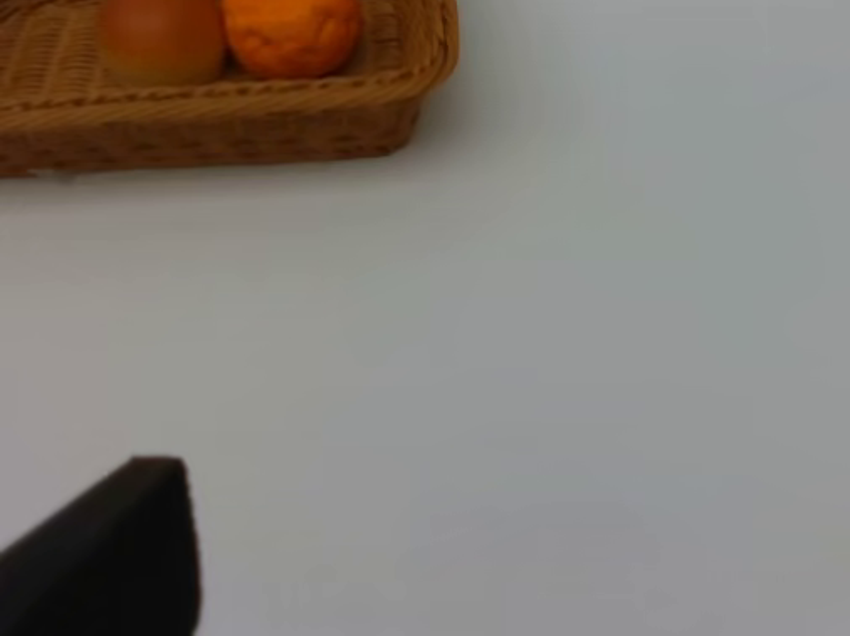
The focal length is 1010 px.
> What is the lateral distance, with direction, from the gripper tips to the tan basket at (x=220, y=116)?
Looks like 14.9cm to the left.
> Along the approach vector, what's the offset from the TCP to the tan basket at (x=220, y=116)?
About 35.8cm.
